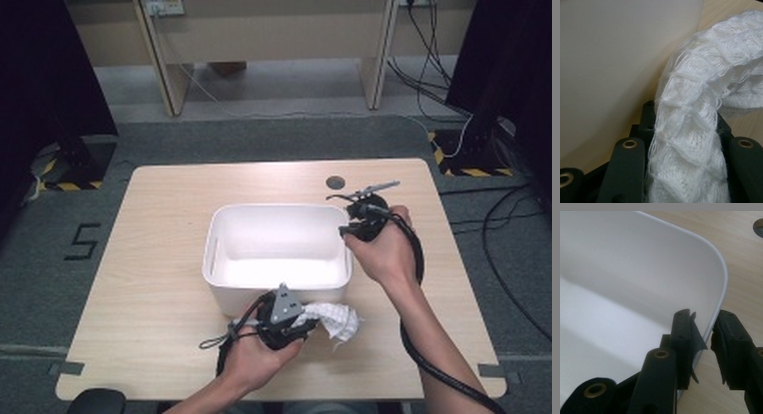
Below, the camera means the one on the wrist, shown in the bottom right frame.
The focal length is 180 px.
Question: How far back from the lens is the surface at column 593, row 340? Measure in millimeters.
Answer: 261 mm, roughly.

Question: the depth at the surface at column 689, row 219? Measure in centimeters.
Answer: 32.7 cm from the camera.

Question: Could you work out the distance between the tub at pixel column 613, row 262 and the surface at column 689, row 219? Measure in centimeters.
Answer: Around 17.9 cm, point to point.

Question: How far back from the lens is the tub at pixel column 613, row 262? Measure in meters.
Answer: 0.232 m, roughly.

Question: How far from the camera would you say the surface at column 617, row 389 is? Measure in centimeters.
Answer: Around 6.3 cm.

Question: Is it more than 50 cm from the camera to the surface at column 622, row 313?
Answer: no

